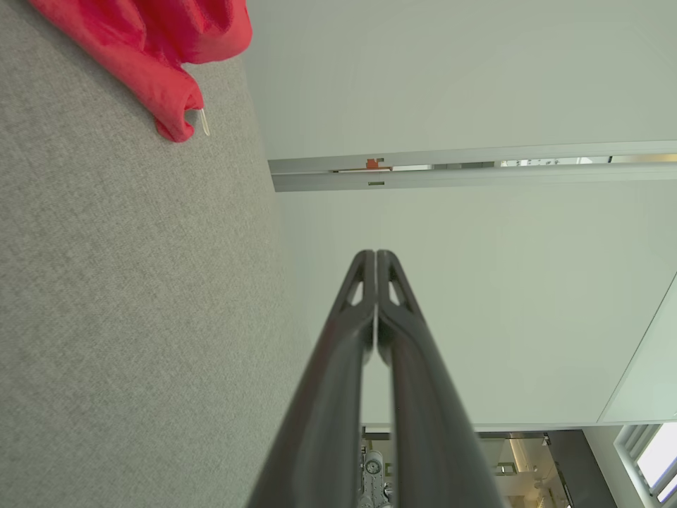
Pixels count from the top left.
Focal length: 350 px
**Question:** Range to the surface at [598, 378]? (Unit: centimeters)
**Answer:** 103.5 centimeters

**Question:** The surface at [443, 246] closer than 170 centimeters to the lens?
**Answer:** Yep

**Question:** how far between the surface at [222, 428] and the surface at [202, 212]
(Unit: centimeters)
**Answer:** 17.8 centimeters

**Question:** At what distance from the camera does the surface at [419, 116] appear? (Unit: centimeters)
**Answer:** 65.9 centimeters

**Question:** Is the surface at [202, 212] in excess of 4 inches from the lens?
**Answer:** Yep

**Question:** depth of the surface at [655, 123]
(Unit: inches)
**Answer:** 23.7 inches

